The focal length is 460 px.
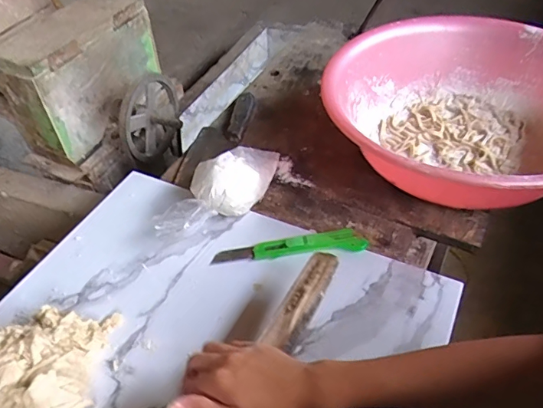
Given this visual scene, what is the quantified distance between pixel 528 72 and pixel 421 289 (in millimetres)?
436

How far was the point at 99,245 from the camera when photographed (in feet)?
2.029

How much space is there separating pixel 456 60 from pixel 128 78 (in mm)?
723

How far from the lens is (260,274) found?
22.36 inches

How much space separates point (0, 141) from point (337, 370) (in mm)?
1709

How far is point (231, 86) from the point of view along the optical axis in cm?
225.6

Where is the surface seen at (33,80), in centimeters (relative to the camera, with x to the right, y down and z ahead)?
(-44.0, -22.7, 85.7)

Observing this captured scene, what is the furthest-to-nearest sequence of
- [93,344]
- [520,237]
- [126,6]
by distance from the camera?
1. [126,6]
2. [520,237]
3. [93,344]

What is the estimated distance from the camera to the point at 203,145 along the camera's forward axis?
75.6 centimetres

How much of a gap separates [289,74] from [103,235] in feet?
1.569

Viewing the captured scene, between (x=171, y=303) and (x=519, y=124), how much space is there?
60.7cm

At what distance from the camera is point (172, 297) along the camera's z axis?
55.8 centimetres

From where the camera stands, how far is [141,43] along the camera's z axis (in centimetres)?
109.0

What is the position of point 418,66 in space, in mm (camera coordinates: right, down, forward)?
(275, -257, 854)

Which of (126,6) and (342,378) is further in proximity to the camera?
(126,6)

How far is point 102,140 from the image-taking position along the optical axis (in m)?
1.055

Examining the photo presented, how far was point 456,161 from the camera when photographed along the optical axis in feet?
2.244

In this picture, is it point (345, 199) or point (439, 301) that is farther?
point (345, 199)

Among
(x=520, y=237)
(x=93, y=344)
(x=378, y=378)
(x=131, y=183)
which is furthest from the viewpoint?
(x=131, y=183)

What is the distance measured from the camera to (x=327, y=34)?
1002mm

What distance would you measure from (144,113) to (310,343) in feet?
2.321

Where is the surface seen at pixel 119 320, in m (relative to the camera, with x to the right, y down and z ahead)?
(-0.174, 0.134, 0.538)

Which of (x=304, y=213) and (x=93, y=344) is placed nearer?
(x=93, y=344)
